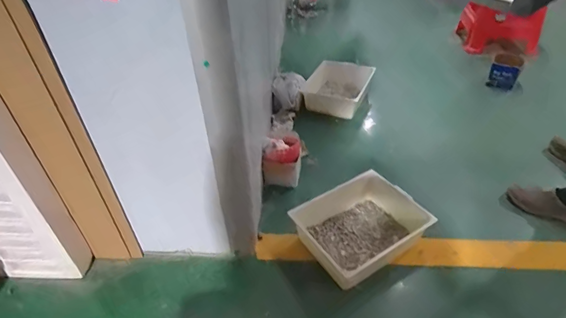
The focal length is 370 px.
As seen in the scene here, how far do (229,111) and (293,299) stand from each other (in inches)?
25.21

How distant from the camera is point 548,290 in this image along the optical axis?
3.339 feet

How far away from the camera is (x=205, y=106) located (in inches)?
31.67

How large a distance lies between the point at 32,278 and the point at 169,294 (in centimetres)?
43.3

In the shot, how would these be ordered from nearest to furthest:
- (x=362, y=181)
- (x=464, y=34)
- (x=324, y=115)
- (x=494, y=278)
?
(x=494, y=278) < (x=362, y=181) < (x=324, y=115) < (x=464, y=34)

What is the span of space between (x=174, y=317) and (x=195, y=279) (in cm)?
12.5

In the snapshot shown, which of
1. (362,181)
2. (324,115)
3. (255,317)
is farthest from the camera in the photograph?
(324,115)

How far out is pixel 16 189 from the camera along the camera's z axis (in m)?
0.902

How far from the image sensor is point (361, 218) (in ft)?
4.189

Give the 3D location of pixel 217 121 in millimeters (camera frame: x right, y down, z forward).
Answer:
(-152, -88, 869)

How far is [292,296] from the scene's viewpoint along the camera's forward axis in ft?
3.792

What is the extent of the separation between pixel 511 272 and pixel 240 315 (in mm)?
791

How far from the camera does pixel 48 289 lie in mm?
1088

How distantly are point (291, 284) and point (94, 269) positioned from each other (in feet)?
1.963

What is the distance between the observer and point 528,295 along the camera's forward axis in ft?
3.351

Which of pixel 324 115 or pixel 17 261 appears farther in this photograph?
pixel 324 115

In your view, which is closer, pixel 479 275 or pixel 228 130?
pixel 228 130

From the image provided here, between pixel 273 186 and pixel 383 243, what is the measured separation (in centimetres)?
44.7

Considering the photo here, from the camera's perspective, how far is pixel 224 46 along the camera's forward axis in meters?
0.764

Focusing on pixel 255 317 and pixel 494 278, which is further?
pixel 255 317

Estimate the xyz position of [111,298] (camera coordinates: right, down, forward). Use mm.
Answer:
(-487, 396, 1057)

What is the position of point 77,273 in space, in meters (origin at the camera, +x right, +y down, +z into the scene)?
(-0.619, 0.344, 1.121)

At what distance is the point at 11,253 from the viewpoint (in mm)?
1074
